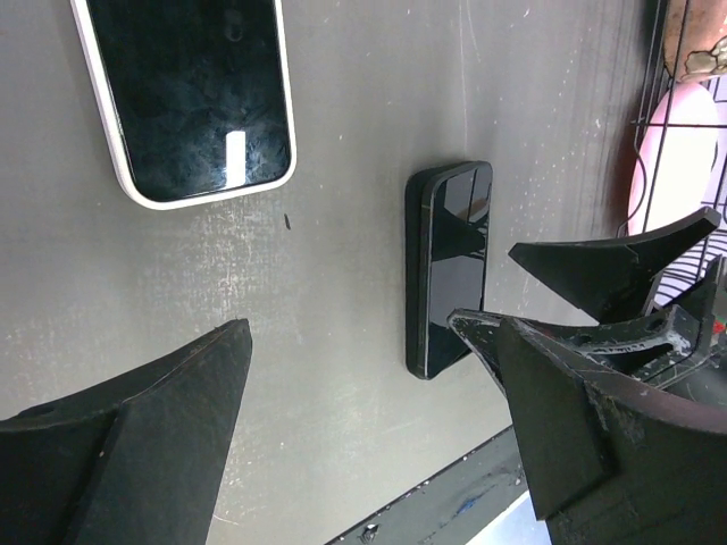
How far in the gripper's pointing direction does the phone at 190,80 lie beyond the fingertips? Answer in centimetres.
8.2 centimetres.
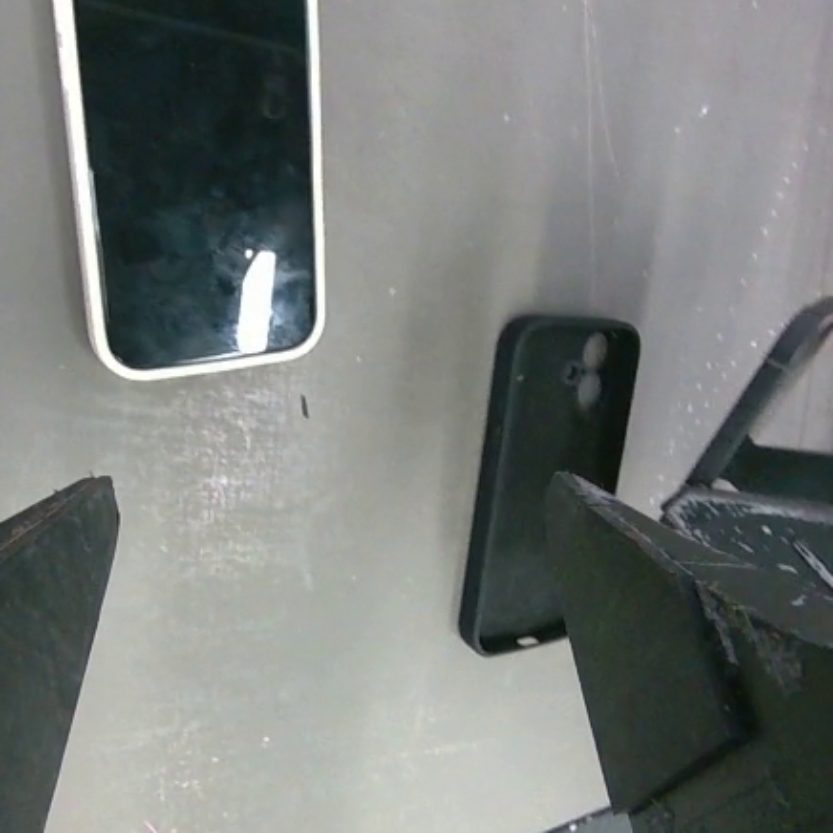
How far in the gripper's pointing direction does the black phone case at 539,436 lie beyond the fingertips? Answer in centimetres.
11.6 centimetres.
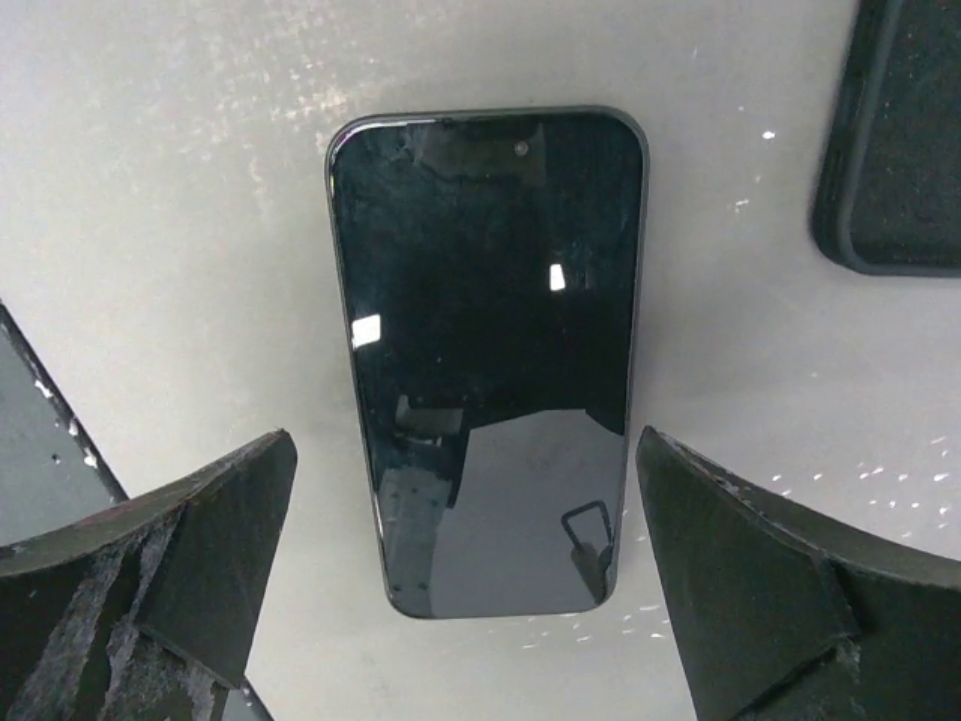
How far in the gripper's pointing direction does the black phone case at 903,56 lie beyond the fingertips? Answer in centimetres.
5.3 centimetres.
